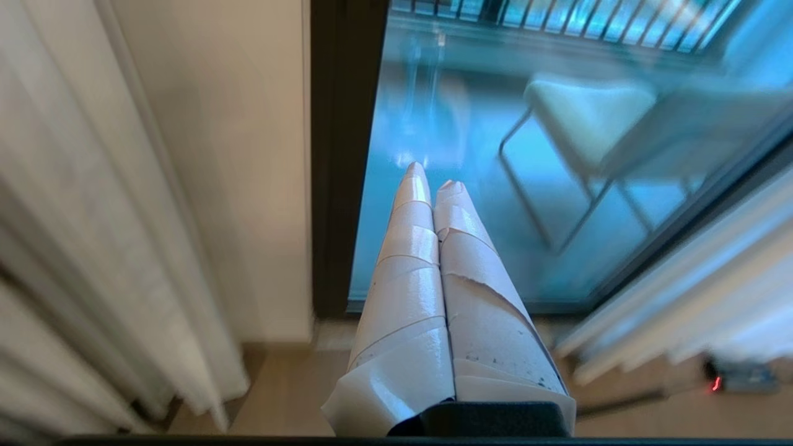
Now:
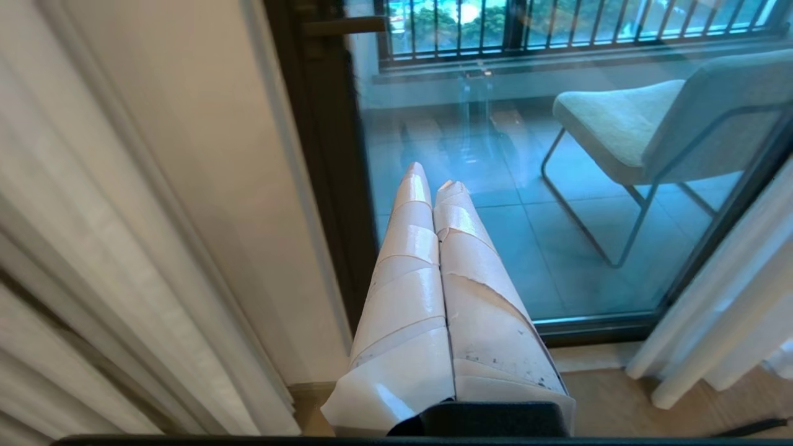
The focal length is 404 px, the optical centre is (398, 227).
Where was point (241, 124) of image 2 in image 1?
[220, 79]
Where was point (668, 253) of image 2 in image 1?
[608, 244]
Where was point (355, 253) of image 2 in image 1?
[320, 219]
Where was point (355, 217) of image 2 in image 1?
[326, 185]
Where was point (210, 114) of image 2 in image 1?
[184, 63]
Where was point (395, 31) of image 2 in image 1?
out of view
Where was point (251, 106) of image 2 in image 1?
[234, 62]
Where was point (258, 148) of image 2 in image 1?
[235, 107]
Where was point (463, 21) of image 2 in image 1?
out of view
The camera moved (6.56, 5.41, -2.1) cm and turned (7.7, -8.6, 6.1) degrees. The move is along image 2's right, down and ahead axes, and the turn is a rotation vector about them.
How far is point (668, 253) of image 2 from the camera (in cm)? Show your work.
Match in image 1: (608, 244)
Lens distortion: small
Corrected for the turn = (608, 244) rotated by (-7.7, 8.6, -6.1) degrees = (699, 275)
Shift in x = 699 - 668 = 31 px
Pixels from centre = 699 - 398 = 301 px
Depth = (focal length * move right - pixels from centre * move ahead) / shift = (404 * 6.56 - 301 * (-2.1)) / 31 = (2650.24 - (-632.1)) / 31 = 3282.34 / 31 = 105.9 cm
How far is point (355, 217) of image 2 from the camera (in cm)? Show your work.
Match in image 1: (326, 185)
Lens distortion: small
Corrected for the turn = (326, 185) rotated by (-7.7, 8.6, -6.1) degrees = (386, 244)
Shift in x = 386 - 355 = 31 px
Pixels from centre = 386 - 398 = -12 px
Depth = (focal length * move right - pixels from centre * move ahead) / shift = (404 * 6.56 - (-12) * (-2.1)) / 31 = (2650.24 - 25.2) / 31 = 2625.04 / 31 = 84.7 cm
